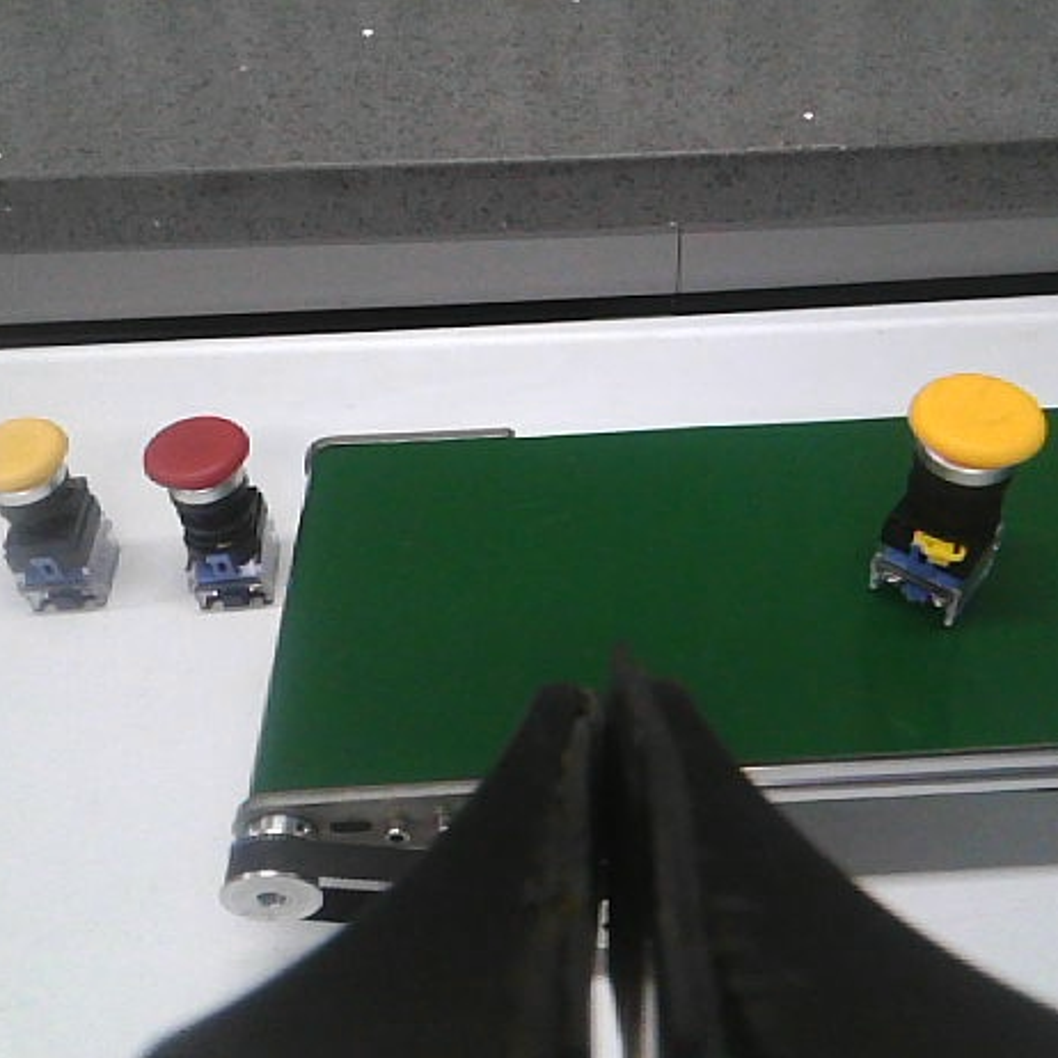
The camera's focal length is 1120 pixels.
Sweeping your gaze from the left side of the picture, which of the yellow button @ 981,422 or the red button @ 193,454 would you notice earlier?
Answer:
the red button
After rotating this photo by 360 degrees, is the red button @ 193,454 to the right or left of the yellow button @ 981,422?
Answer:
left
